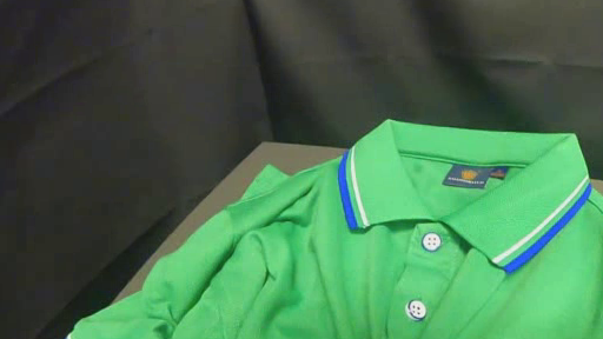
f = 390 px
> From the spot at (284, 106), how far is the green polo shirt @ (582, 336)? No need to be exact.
73 cm
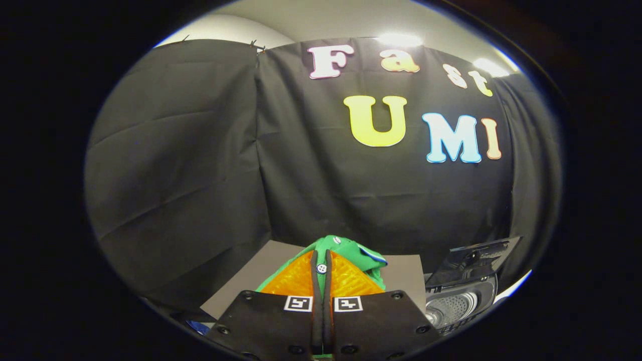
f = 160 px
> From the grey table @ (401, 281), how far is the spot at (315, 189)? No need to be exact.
66 cm
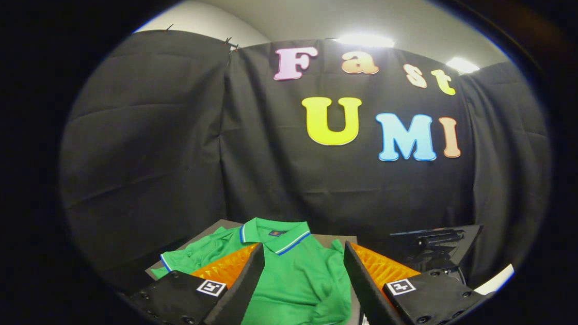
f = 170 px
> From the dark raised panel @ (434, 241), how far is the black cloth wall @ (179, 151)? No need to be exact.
100 cm
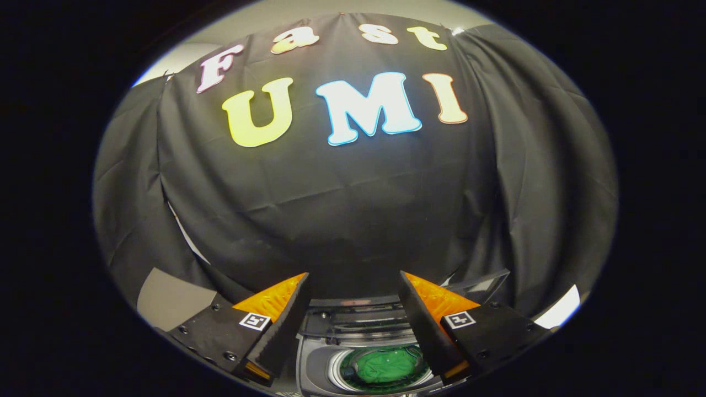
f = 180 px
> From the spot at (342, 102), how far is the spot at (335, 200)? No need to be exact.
44 cm
